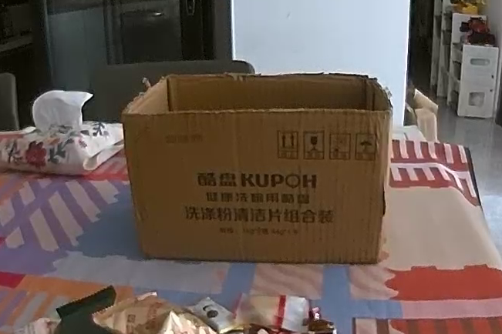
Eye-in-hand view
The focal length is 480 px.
(1) Picture-wise, does getting the cardboard box @ (243, 166) to the snack packet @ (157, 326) require moving it down or up?
Solution: Down.
(2) In the photo, does the cardboard box @ (243, 166) lie right or left of the snack packet?
Solution: Right.
(3) With the gripper camera view in mind, would the cardboard box @ (243, 166) be narrower than 10 cm? True or false?
Solution: False.
